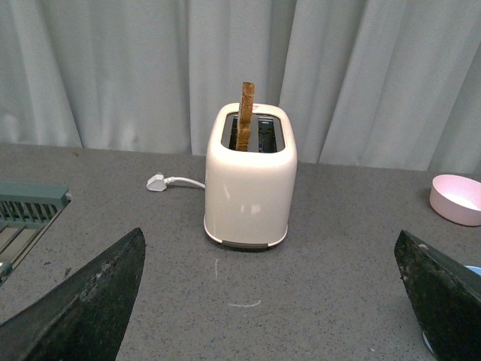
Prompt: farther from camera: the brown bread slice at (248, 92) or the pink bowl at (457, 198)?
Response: pink bowl

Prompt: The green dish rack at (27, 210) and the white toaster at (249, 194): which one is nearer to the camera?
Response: white toaster

